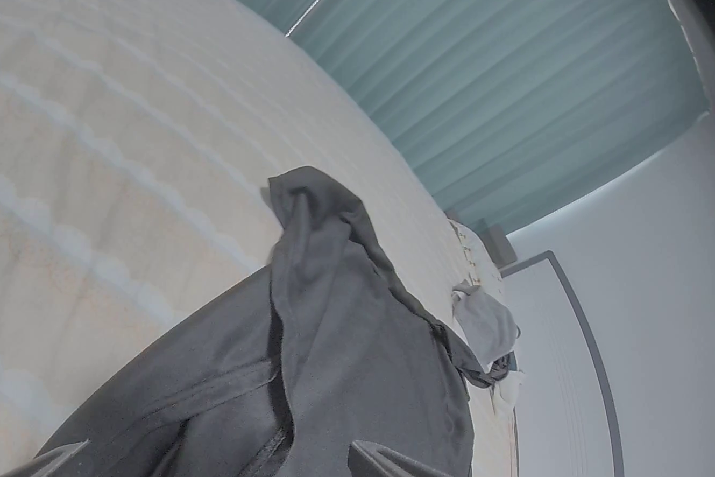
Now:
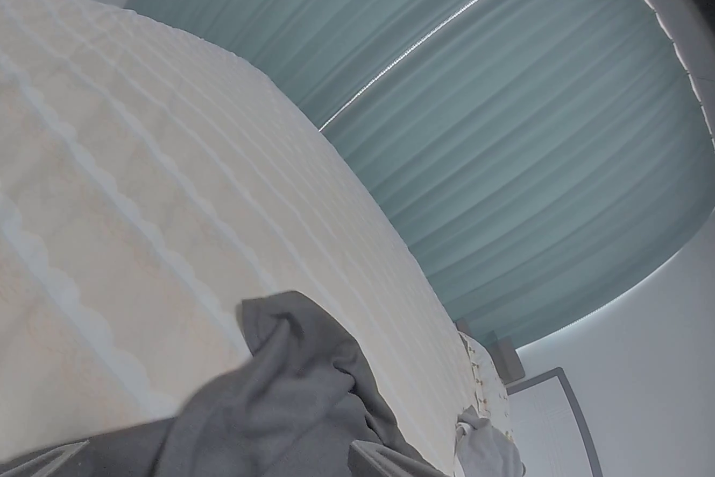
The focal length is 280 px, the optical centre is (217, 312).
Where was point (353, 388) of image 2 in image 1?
[353, 236]
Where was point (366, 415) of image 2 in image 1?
[370, 263]
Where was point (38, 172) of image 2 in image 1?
[88, 98]
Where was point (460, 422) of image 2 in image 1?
[455, 291]
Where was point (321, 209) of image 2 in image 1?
[303, 108]
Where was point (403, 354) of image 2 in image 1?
[394, 227]
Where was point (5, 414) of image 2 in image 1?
[131, 253]
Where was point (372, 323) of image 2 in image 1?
[363, 199]
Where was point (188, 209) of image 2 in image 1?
[203, 114]
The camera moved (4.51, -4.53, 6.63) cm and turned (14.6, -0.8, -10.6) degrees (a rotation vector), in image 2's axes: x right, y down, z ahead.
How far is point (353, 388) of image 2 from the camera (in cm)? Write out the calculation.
Match in image 1: (353, 236)
Lens distortion: too large to triangulate
Depth ≈ 23.7 cm
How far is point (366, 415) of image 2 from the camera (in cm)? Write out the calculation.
Match in image 1: (370, 263)
Lens distortion: too large to triangulate
Depth ≈ 23.5 cm
